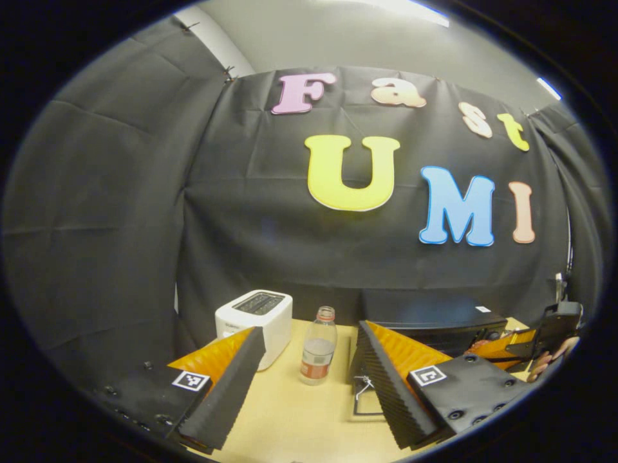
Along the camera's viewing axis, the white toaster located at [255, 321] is 36.5cm out.
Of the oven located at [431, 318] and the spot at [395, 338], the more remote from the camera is the oven located at [431, 318].
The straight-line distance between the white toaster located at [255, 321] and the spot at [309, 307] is 37.1cm.
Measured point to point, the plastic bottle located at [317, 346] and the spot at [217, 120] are 107.3cm apart.
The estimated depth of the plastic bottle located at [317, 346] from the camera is 33.0cm.
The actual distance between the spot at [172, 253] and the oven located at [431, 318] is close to 83.6cm.
